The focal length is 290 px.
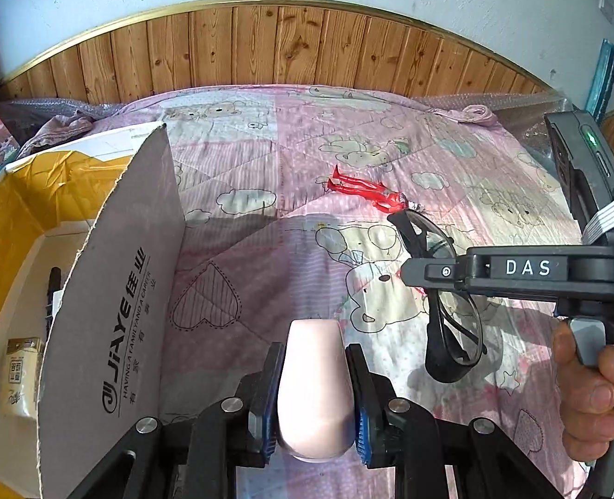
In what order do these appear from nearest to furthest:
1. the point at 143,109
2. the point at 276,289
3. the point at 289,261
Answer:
the point at 276,289, the point at 289,261, the point at 143,109

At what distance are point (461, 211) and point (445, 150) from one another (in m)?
0.193

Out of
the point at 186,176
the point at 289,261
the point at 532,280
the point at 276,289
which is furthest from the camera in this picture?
the point at 186,176

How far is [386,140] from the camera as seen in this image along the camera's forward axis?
45.8 cm

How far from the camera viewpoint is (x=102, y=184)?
0.225 meters

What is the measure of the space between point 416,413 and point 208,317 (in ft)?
0.625

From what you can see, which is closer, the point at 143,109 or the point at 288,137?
the point at 288,137

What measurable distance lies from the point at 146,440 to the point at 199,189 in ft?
1.020

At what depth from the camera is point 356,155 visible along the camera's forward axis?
0.407 meters

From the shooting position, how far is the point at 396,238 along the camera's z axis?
300mm

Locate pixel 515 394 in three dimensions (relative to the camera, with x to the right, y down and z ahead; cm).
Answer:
(19.7, 13.1, 18.7)

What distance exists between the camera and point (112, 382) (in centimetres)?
11.1

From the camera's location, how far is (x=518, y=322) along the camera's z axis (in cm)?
24.1

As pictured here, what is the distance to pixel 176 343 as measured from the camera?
0.201 metres

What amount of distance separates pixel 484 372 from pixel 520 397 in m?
0.054

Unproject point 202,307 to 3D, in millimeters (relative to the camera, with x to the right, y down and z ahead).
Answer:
(-89, 48, 225)

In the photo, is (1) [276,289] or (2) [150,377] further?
(1) [276,289]

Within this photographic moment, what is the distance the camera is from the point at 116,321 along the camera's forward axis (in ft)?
0.419

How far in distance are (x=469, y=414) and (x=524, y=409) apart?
2.80 inches

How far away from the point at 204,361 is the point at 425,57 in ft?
2.403

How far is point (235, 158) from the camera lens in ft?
1.221

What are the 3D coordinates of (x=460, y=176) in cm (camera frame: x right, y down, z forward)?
(25.5, -12.7, 41.6)
